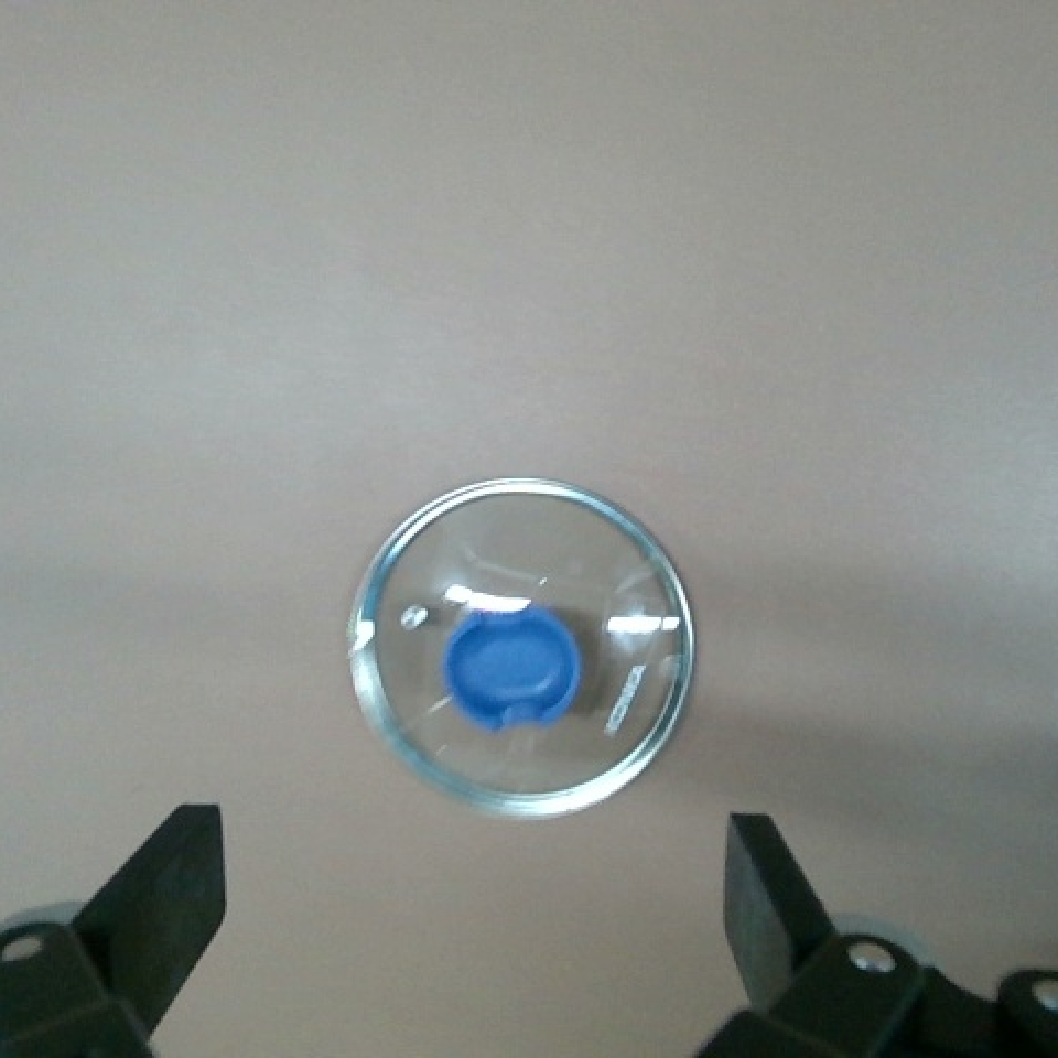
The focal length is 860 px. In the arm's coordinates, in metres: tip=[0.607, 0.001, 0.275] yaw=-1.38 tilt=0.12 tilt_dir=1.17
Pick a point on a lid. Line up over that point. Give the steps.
Lid: at (523, 646)
Where the gripper would land: (556, 665)
Error right in the picture ≈ -0.015 m
Error up in the picture ≈ 0.008 m
Picture right, in the arm's axes = (cos(yaw), sin(yaw)) = (cos(-1.38), sin(-1.38)) = (0.190, -0.982)
Picture up, in the arm's axes = (-sin(yaw), cos(yaw)) = (0.982, 0.190)
Move = error right × picture right + error up × picture up = -0.015 × (0.190, -0.982) + 0.008 × (0.982, 0.190) = (0.005, 0.016) m
Goal = tip + move = (0.607, 0.001) + (0.005, 0.016) = (0.612, 0.017) m
Distance to move = √(0.005² + 0.016²) = 0.017 m
Already lined up (within 0.02 m)? 0.017 < 0.02, so yes
